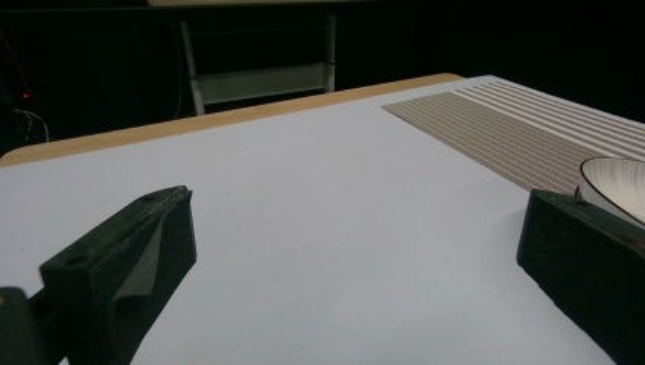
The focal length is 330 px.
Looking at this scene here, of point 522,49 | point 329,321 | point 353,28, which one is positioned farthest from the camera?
point 353,28

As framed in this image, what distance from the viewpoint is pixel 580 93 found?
0.851 m

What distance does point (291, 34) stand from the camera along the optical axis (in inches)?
66.38

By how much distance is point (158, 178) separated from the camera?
13.40 inches

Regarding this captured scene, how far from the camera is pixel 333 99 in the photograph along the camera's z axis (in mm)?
561

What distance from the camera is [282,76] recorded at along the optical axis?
175.6 cm

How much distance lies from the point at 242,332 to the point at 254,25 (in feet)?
5.485

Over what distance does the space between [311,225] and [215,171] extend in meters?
0.136

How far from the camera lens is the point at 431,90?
578 mm

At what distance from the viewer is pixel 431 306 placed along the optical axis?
0.721 ft

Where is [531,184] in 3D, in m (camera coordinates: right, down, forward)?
(0.218, 0.002, 0.343)

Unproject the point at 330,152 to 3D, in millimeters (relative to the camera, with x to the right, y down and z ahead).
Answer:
(9, -36, 393)

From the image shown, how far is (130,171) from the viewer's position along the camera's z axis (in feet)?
1.161

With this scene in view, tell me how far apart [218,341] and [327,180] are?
19.0 centimetres

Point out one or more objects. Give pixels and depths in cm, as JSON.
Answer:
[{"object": "plate", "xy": [616, 183], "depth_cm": 29.5}]

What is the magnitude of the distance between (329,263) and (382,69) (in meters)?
1.766

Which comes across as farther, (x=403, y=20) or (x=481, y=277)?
(x=403, y=20)

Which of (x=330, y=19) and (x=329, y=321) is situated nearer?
(x=329, y=321)
